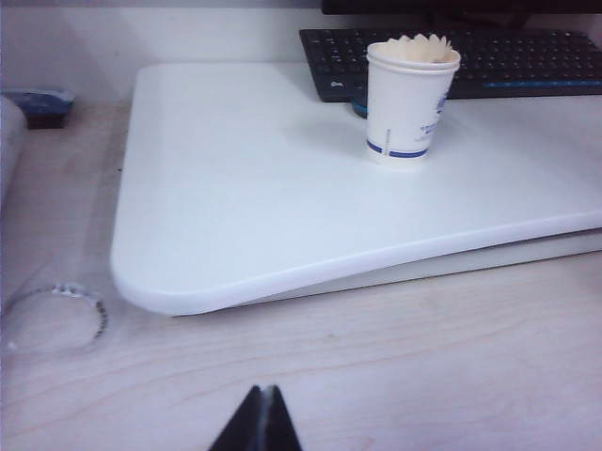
How far into the scene is the spot located at <418, 47>, counting from the camera?

approx. 0.343m

Could you estimate how far the spot located at <263, 207> is from the camera?

approx. 0.299m

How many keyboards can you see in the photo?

There is one keyboard.

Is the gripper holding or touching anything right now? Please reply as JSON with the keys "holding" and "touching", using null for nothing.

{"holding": null, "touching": null}

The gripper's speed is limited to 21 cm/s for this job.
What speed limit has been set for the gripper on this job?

The gripper's speed limit is 21 cm/s.

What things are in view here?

Paper cup, keyboard, white board, wooden surface, clear ring-shaped item

